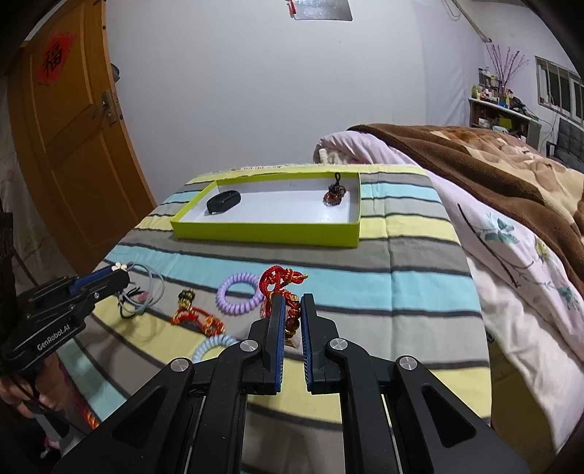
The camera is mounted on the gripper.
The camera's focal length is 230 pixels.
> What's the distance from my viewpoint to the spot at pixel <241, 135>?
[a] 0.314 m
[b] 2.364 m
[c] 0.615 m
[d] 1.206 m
[d]
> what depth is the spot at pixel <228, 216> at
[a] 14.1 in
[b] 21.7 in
[a]
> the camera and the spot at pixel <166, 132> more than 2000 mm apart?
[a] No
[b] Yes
[a]
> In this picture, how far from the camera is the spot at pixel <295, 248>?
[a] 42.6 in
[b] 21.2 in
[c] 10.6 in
[c]
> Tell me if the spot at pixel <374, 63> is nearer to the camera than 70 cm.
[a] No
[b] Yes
[a]
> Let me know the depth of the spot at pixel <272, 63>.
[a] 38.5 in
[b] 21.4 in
[a]
